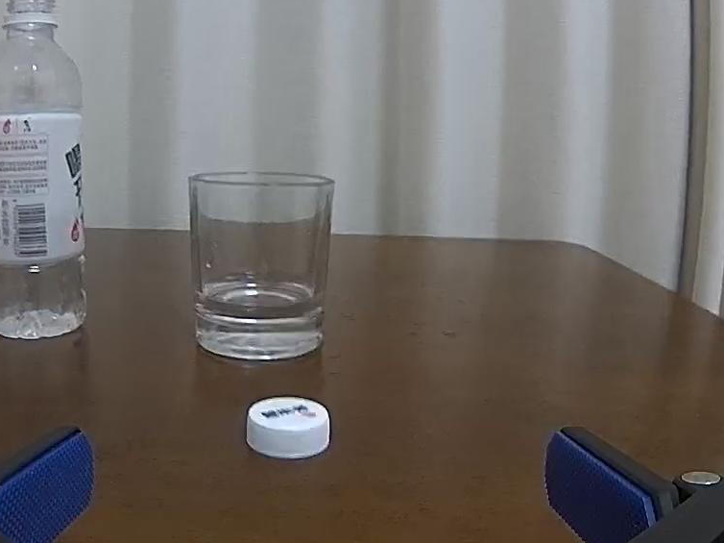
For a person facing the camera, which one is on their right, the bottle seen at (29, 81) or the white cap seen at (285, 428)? the bottle
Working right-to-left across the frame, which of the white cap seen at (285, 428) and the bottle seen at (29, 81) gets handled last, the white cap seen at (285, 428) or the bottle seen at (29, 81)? the bottle
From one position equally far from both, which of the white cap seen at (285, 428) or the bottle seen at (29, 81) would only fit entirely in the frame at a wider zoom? the bottle
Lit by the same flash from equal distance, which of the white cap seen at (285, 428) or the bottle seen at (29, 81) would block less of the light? the white cap
